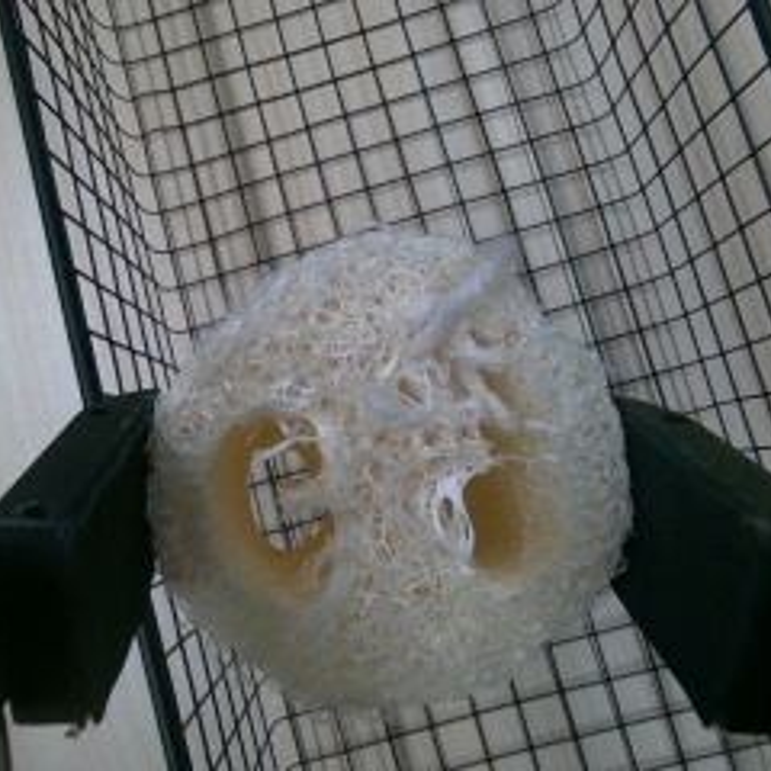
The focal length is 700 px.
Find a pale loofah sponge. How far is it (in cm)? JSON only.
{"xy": [390, 374], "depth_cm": 7.1}
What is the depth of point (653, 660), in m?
0.20
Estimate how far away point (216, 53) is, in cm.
22.6
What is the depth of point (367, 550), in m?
0.07
